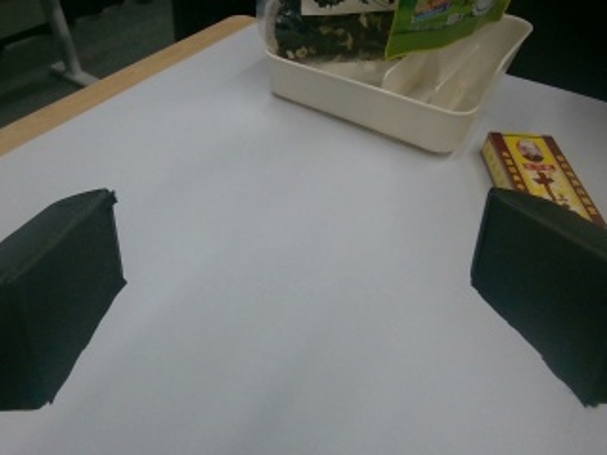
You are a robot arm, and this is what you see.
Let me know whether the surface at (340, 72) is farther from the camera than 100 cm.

no

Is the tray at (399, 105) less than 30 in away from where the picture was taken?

yes

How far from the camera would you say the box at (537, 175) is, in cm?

36.2 cm

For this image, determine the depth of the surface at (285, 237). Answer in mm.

322 mm

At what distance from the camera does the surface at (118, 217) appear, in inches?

12.6 in

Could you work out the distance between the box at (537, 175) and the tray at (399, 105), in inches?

5.2 in

